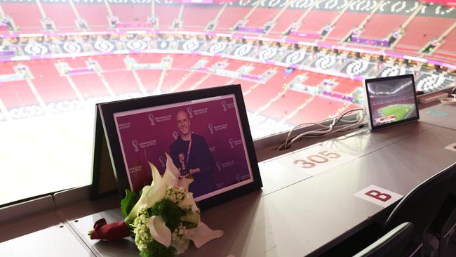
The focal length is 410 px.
What distance is the framed photograph at <186, 140> from the camera at? -> That's 893 mm.
The point at <214, 130> — depth? -> About 940 mm from the camera.
Which lies at the greater depth: the point at <345, 206> or the point at <107, 110>? -> That would be the point at <345, 206>.
Not the pixel distance, the real one: how far is the framed photograph at <186, 140> from the black picture frame at <177, 99>? -> About 90 mm, straight-line.
